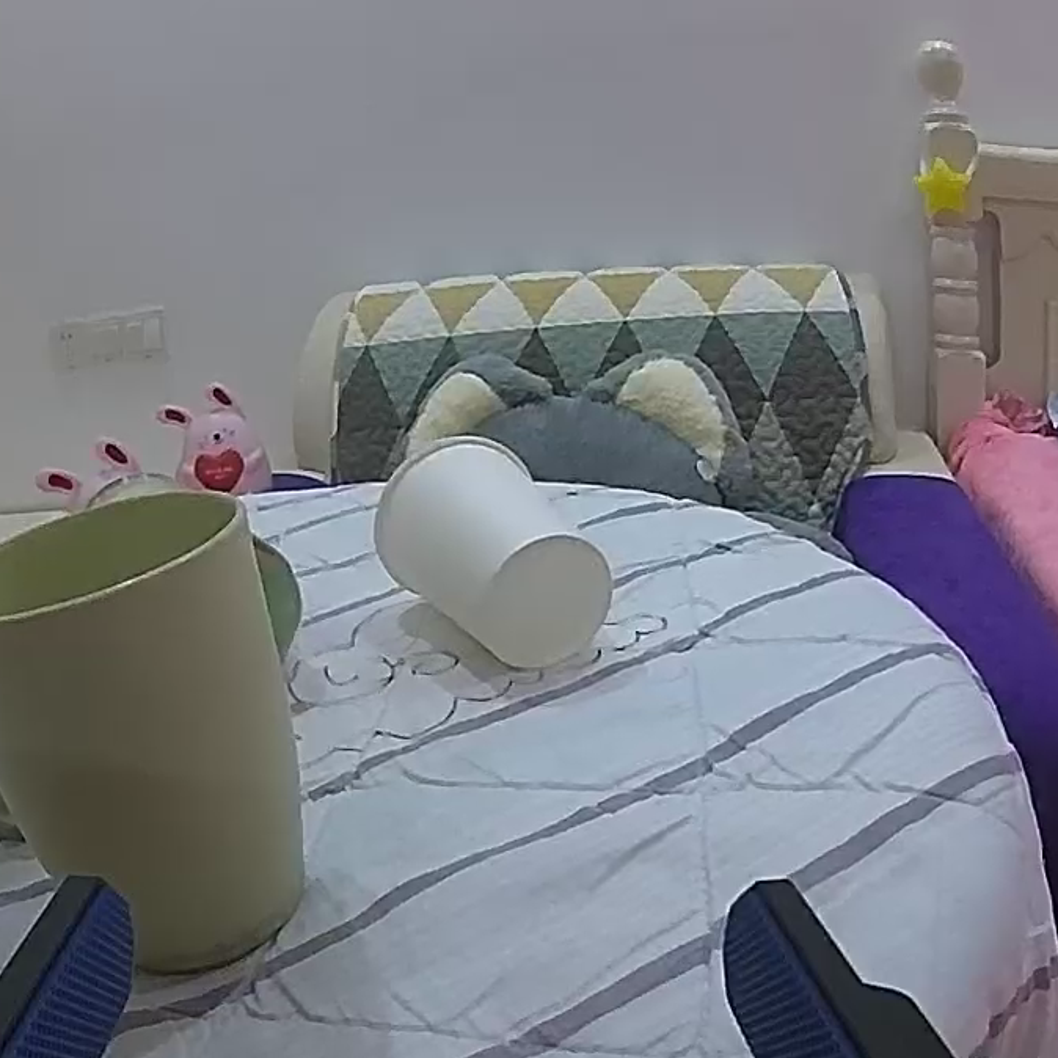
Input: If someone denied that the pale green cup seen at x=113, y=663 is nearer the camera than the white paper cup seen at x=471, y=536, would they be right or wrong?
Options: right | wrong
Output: wrong
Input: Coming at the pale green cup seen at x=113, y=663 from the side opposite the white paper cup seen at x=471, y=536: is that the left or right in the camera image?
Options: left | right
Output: left
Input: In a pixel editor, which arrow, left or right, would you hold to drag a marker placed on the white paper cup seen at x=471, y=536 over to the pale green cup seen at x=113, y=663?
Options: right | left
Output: left
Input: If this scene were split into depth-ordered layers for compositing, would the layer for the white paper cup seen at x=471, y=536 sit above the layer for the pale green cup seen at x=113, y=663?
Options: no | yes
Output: no
